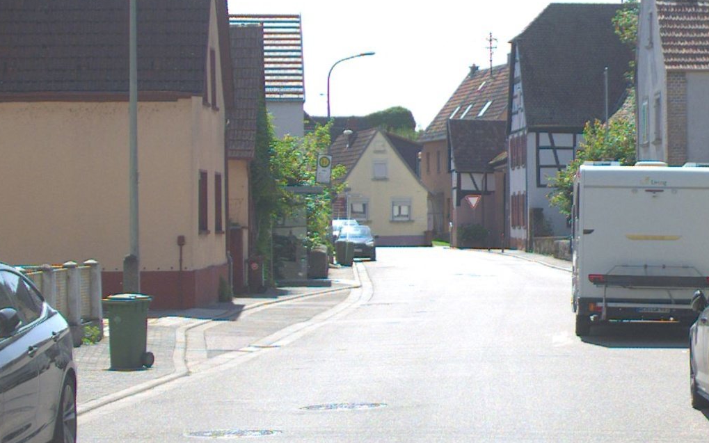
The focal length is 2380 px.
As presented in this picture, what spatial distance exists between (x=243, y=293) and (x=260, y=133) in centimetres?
785

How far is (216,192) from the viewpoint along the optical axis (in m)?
50.0

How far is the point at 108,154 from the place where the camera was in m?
49.6

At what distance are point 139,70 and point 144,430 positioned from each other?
29939 millimetres

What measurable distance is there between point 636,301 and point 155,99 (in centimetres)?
1114

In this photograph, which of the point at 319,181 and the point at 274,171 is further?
the point at 319,181

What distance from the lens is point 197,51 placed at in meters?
50.1

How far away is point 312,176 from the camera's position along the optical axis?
7229cm

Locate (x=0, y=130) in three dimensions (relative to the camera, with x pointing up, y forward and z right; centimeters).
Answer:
(185, 4946, -727)

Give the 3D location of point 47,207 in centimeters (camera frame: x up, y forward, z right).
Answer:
(29, 4956, -633)

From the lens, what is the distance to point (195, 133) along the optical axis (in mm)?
49660

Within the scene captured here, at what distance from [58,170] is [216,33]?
173 inches

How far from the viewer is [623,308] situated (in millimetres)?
35588

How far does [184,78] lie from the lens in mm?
49535

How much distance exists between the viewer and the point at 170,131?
1954 inches

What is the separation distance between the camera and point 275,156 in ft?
200

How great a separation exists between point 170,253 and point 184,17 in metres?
5.06

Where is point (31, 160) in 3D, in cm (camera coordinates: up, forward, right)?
(123, 4950, -664)

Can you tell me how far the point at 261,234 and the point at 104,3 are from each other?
425 inches
